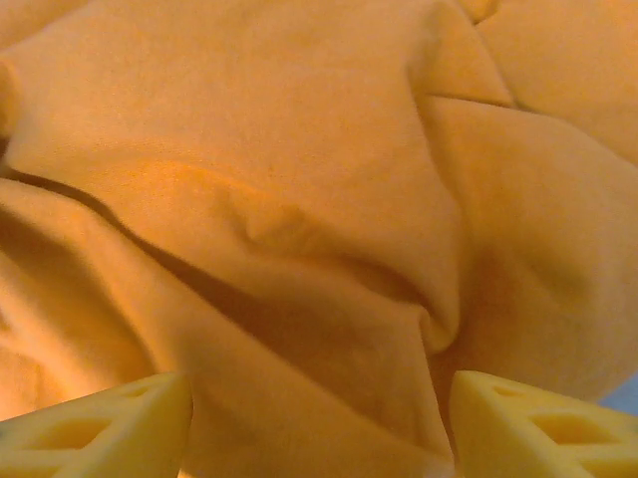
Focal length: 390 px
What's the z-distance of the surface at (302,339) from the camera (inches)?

4.4 in

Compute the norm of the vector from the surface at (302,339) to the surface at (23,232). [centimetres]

8.9 cm

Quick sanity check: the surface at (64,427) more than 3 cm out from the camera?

Yes

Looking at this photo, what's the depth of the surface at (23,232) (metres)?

0.116 m

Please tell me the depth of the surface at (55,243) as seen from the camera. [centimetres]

11.7 cm

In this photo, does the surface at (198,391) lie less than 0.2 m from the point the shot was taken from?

Yes

